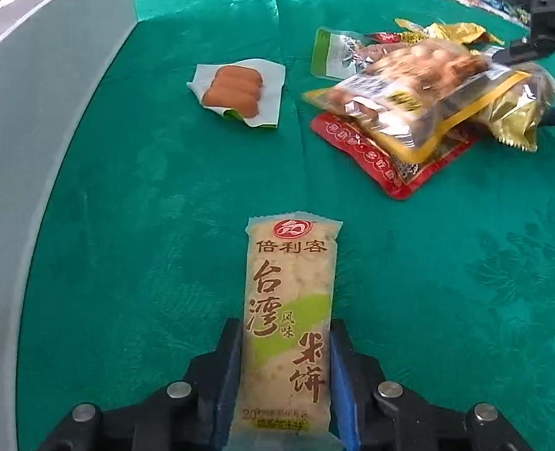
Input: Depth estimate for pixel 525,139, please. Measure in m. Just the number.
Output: 0.163
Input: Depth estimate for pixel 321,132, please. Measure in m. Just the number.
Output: 0.189
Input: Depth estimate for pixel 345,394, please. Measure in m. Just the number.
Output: 0.075
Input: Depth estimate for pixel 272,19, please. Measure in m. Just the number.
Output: 0.310
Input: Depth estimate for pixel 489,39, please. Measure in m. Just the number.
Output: 0.298
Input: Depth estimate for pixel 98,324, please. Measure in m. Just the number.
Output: 0.129
